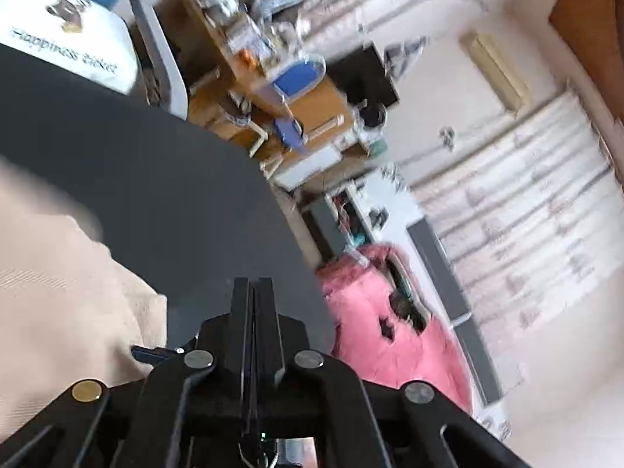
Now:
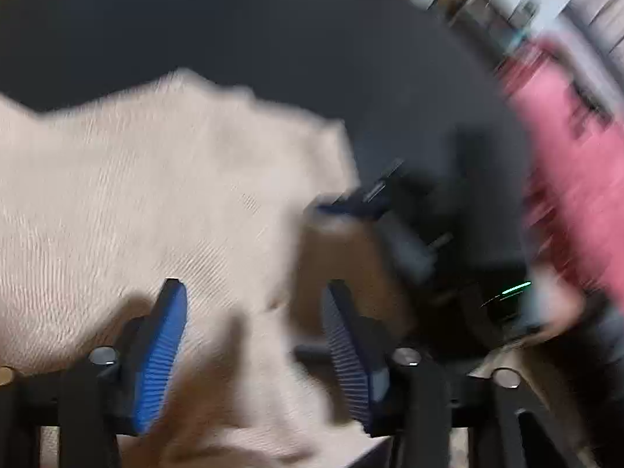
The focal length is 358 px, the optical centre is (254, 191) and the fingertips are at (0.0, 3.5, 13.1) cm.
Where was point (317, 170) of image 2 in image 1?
[143, 322]
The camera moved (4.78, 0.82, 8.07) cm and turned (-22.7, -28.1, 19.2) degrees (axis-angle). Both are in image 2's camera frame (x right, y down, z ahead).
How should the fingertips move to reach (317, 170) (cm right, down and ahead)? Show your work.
In image 1: (143, 322)
Lens distortion: too large to triangulate
Estimated depth: about 27.5 cm
Right of the camera = (x - centre x) * depth / focal length = (317 - 254) * 27.5 / 358 = 4.8 cm
Down from the camera = (y - centre y) * depth / focal length = (170 - 191) * 27.5 / 358 = -1.6 cm
From the fingertips = (right, down, depth) - fingertips = (4.8, -1.6, 27.5) - (0.0, 3.5, 13.1) = (4.8, -5.1, 14.4) cm
Would the fingertips close on that exact spot? no
